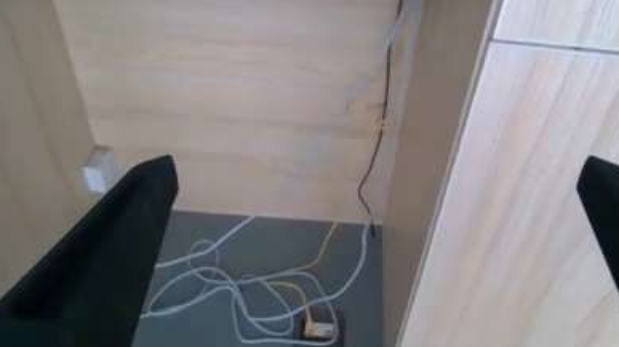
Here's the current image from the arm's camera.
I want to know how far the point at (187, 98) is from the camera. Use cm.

129 cm.

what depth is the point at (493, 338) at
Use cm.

98 cm.

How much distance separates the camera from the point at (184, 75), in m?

1.25 m.

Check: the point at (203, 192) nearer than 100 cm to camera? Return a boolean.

False

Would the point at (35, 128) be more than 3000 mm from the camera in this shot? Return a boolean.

False

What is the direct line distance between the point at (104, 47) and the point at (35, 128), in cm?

23 cm.

